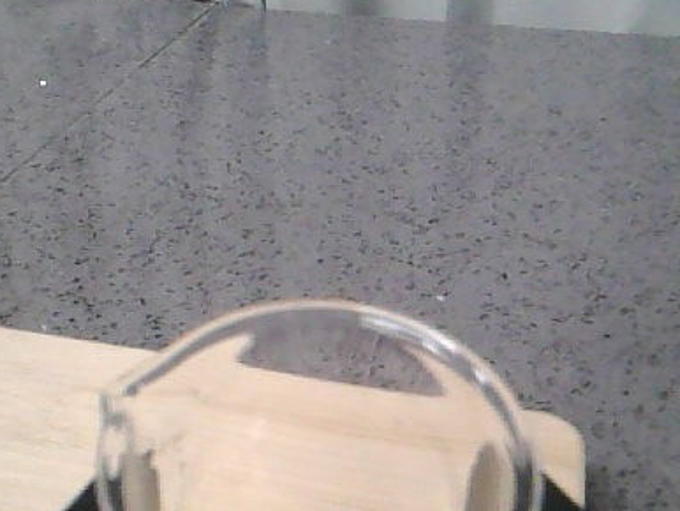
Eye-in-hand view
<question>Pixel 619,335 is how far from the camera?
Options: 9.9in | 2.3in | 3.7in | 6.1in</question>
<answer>9.9in</answer>
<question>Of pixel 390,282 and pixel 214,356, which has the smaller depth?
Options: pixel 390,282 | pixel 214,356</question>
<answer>pixel 214,356</answer>
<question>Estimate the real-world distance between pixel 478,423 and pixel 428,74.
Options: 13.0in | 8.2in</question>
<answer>13.0in</answer>
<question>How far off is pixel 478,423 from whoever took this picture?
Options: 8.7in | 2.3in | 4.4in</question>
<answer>4.4in</answer>
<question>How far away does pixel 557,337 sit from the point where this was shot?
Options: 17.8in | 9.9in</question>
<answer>9.9in</answer>
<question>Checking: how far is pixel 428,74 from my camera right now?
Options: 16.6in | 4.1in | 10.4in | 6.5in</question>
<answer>16.6in</answer>
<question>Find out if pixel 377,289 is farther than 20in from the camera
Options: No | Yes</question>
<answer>No</answer>
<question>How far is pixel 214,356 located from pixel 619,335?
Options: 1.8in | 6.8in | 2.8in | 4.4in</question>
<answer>6.8in</answer>
